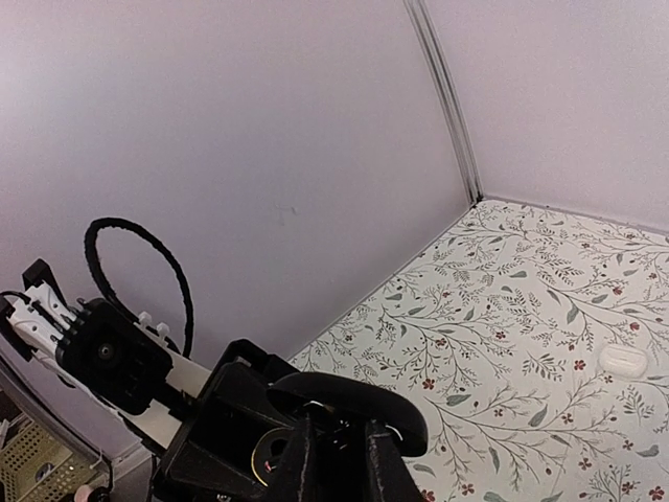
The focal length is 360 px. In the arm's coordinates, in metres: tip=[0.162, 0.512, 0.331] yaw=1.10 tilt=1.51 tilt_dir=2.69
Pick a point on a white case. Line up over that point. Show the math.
White case: pixel (624, 361)
Where the gripper would land: (340, 431)
Gap right in the image ≈ 0.260 m
Gap up in the image ≈ 0.162 m
Image right, in the arm's axes = (cos(yaw), sin(yaw)) = (cos(1.10), sin(1.10)) = (0.454, 0.891)
Image up, in the arm's axes = (-sin(yaw), cos(yaw)) = (-0.891, 0.454)
Move = gap right × image right + gap up × image up = 0.260 × (0.454, 0.891) + 0.162 × (-0.891, 0.454) = (-0.026, 0.305) m
Goal = tip + move = (0.162, 0.512) + (-0.026, 0.305) = (0.136, 0.817) m
Length of the move = √((-0.026)² + 0.305²) = 0.306 m
Lined up to begin with (within 0.02 m)? 0.306 ≥ 0.02, so no
